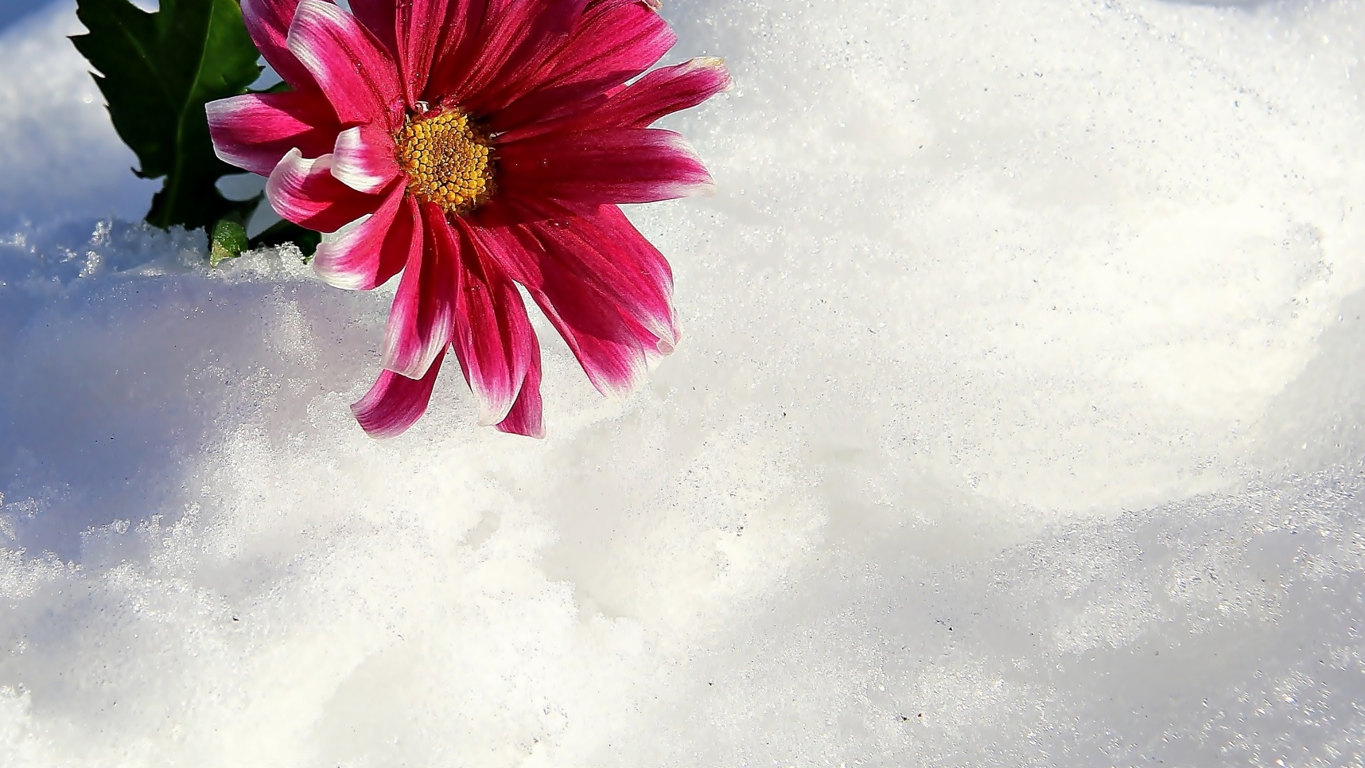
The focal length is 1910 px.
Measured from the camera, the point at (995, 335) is 280 mm away.
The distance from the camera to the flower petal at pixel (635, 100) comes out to 245 mm.
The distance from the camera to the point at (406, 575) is 245 mm.
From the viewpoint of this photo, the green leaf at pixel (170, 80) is 264 mm away.
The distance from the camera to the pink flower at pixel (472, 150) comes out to 247 mm.
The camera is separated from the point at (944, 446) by 275 mm.
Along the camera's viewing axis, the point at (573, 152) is 244 mm out.
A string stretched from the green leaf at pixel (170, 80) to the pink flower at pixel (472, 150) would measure 46 mm.
